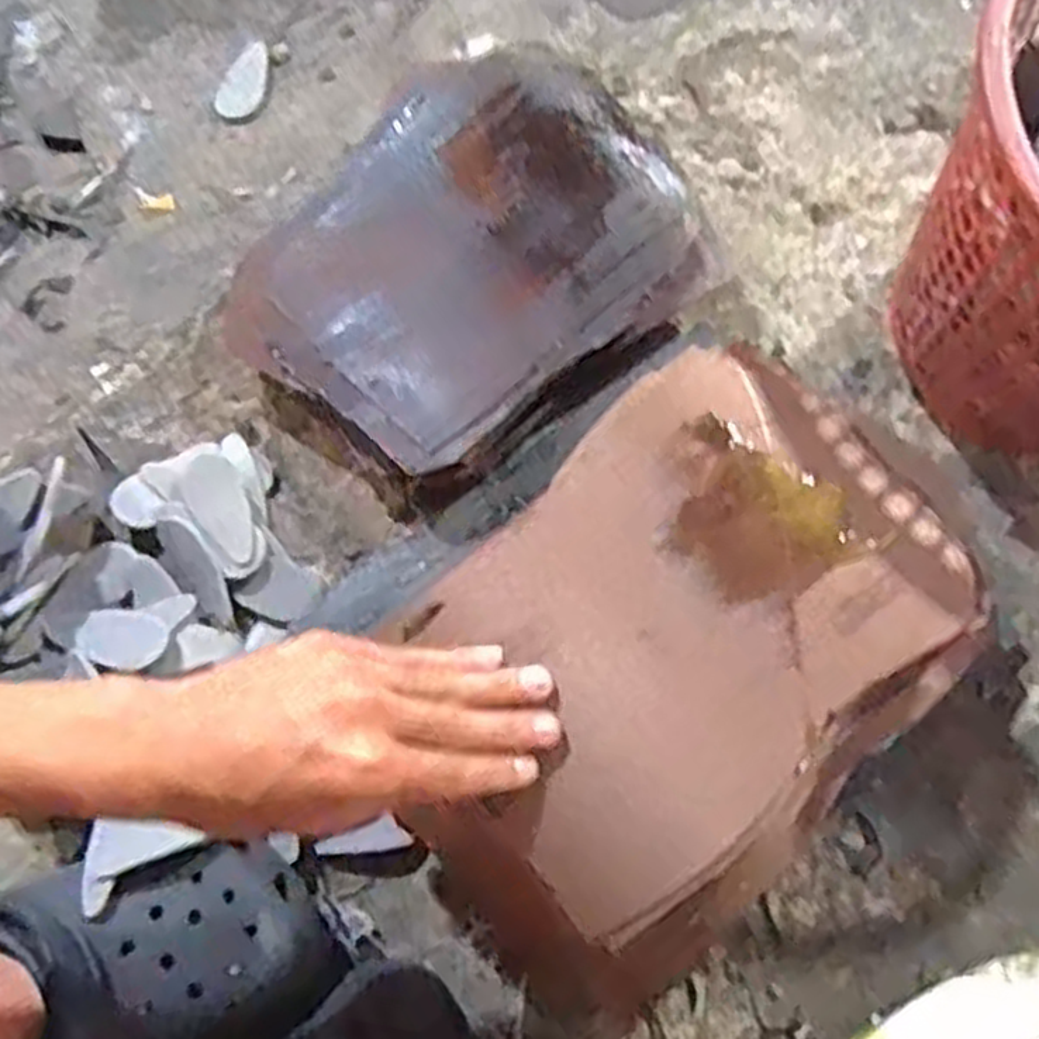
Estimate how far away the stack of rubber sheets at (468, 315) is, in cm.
66.7
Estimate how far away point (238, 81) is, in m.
0.772
